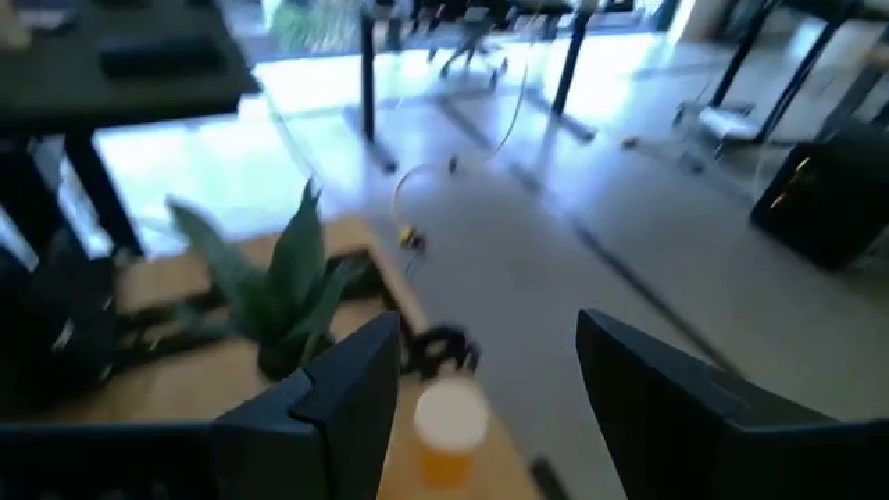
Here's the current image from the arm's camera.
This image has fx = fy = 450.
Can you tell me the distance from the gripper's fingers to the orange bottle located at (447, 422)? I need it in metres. About 0.185 m.
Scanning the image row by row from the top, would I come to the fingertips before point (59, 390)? Yes.
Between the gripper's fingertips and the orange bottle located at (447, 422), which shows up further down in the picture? The orange bottle located at (447, 422).
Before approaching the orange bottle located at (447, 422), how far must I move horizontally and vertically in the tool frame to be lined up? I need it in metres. Left 0.014 m; down 0.138 m.
